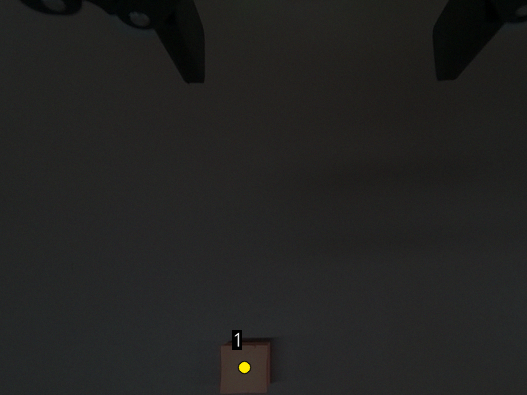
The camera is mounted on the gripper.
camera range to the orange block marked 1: 522 mm
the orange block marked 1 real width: 67 mm
